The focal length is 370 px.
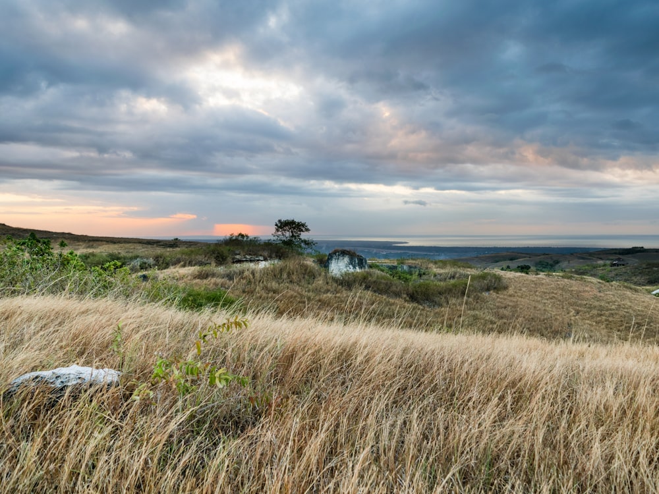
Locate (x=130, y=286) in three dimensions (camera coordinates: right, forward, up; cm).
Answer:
(-455, 851, -91)

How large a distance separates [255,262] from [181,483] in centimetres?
1963

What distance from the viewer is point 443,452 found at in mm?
2205

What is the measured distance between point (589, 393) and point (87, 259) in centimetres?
2776

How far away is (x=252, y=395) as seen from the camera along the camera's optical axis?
8.42ft

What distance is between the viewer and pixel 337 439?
2.29 m

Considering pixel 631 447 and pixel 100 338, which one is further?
pixel 100 338

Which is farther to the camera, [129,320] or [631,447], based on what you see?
[129,320]

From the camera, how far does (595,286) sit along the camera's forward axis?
26906 mm

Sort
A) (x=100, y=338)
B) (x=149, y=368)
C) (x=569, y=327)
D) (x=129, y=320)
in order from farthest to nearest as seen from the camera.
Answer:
(x=569, y=327)
(x=129, y=320)
(x=100, y=338)
(x=149, y=368)

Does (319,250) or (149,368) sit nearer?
(149,368)

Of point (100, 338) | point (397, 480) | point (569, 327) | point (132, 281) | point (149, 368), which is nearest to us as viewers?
point (397, 480)

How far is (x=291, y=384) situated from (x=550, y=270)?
56.6 m

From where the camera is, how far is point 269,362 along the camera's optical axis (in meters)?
3.30

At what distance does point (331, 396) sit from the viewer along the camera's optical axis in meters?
2.79

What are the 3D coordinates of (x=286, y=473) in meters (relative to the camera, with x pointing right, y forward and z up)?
(-0.21, 1.80, -1.09)

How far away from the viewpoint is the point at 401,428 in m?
2.49

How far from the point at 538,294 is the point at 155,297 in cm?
2141

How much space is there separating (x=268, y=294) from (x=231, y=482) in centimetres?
1369

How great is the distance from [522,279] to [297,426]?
28564 millimetres

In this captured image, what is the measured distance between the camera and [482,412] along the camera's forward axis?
272 centimetres

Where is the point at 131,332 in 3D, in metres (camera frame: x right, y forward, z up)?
(-2.07, 3.88, -0.90)

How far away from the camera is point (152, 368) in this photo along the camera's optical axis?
9.62ft
